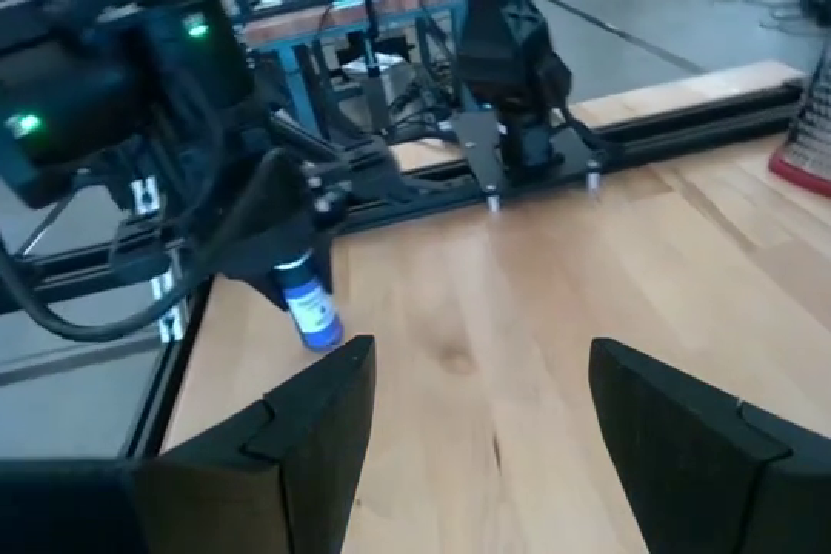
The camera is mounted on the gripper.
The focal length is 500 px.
How wide does the hand have to open to take the white label at (311, 308) in inches? Reply in plain English. To fit around the white label at (311, 308), the fingers should spread 1.2 inches.
I'd like the distance from the camera to the white label at (311, 308). Report lengths in inches. Reply in plain English. In this image, the depth of the white label at (311, 308) is roughly 14.8 inches.
